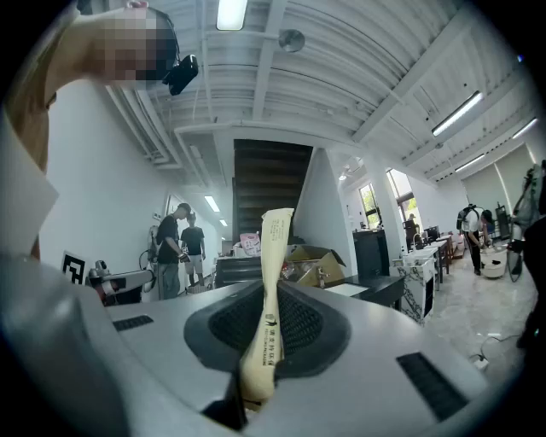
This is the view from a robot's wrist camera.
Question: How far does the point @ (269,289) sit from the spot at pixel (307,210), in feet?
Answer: 8.4

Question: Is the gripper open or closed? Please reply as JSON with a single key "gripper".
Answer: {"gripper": "closed"}

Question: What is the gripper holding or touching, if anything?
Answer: a long, pale yellow printed packet

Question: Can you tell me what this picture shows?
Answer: A fisheye view from a gripper shows a long, pale yellow packet with dark printing up close, with a bright white workshop-like room, several people, tables and a cardboard box behind it.

